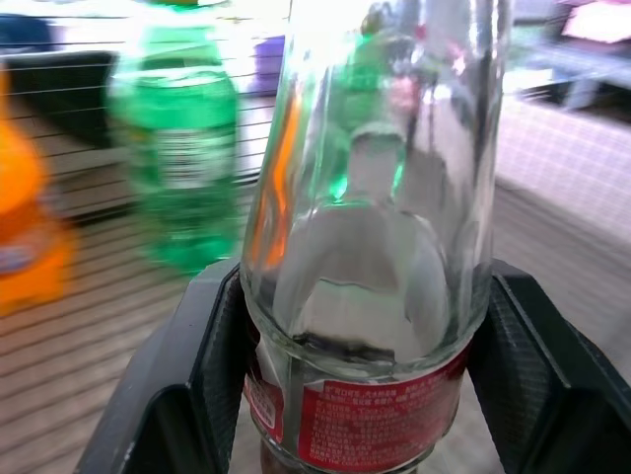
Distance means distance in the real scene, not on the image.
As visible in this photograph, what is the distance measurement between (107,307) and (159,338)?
0.597 feet

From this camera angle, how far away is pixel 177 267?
0.230 meters

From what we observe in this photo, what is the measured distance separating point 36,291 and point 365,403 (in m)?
0.217

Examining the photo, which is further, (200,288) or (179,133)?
(179,133)

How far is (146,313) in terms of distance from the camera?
0.220 metres

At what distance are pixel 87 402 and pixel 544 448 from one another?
186mm

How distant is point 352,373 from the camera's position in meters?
0.064

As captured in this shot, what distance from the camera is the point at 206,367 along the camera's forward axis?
0.207 ft

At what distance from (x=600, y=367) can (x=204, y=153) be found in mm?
167

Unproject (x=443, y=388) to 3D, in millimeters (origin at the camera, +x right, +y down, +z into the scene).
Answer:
(23, 27, 70)

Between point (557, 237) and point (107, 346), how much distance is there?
1.112ft

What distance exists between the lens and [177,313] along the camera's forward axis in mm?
72

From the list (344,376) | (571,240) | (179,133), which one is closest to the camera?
(344,376)

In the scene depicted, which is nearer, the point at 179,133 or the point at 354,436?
the point at 354,436

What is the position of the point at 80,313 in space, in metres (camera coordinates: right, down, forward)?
(-0.132, 0.042, 0.218)

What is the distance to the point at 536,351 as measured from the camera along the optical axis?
6.2cm

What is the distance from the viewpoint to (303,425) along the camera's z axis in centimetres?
7.1

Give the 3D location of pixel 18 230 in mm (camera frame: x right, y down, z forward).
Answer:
(-141, -4, 183)

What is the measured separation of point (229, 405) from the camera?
73mm

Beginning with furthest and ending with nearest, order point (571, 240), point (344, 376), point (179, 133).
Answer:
point (571, 240) > point (179, 133) > point (344, 376)

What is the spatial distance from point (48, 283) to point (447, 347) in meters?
0.224

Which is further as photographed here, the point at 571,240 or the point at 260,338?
the point at 571,240

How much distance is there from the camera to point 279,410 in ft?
0.238
